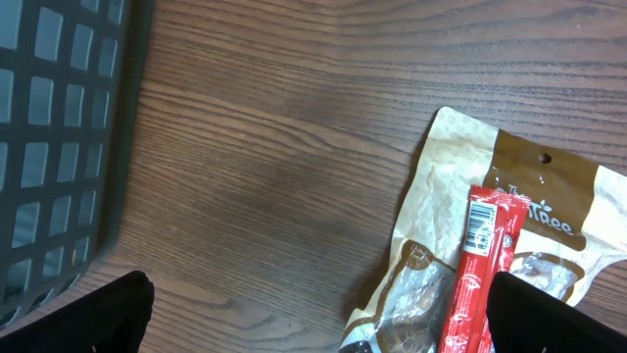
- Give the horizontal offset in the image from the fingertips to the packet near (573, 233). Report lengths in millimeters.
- Looks like 169 mm right.
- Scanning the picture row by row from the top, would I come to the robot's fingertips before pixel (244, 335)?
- Yes.
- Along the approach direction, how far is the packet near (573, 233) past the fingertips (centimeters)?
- Approx. 10 cm.
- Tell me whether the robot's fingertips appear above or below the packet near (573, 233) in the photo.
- The robot's fingertips appear below the packet near (573, 233) in the photo.
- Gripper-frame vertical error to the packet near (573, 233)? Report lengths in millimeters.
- It's 50 mm down.
